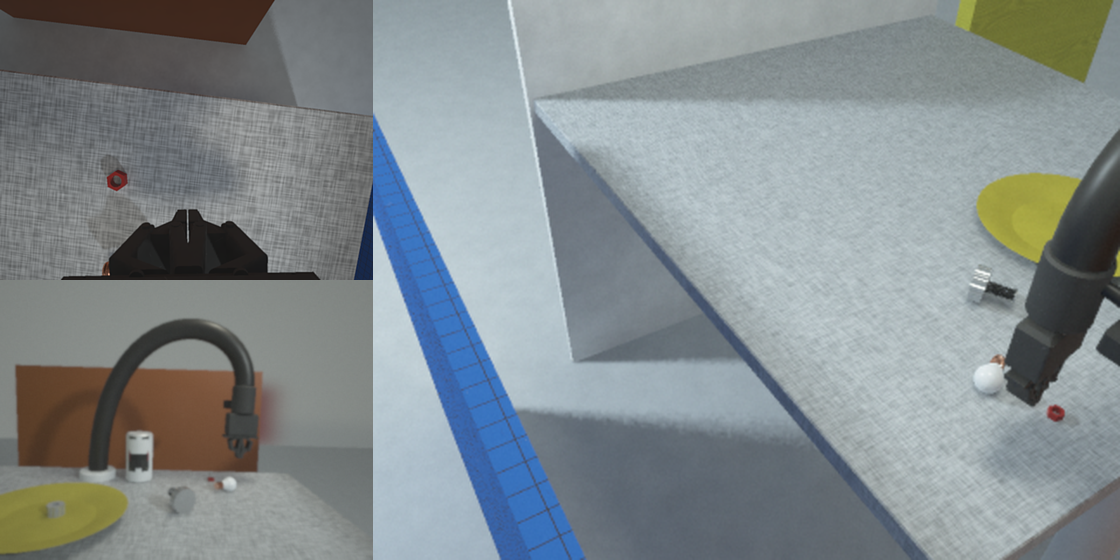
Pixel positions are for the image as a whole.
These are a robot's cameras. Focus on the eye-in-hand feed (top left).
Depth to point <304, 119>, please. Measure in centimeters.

18.0 cm

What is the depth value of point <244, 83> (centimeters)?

86.5 cm

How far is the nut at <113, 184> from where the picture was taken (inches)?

7.3 in

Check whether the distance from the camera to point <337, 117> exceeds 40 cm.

no

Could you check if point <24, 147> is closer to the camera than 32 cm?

yes

